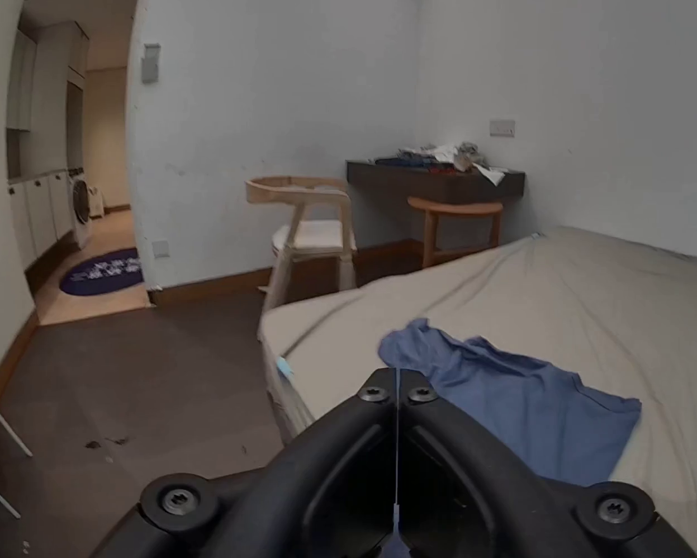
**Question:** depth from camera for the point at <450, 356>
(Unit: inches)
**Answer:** about 21.4 in

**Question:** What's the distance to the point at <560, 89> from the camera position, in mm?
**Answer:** about 1151 mm

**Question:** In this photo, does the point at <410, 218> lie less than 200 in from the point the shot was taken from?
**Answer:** yep

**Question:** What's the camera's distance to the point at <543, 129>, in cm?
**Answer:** about 131.4 cm

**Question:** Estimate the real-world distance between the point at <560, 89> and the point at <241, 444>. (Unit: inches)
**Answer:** about 80.6 in

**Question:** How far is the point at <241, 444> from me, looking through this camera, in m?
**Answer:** about 0.922 m

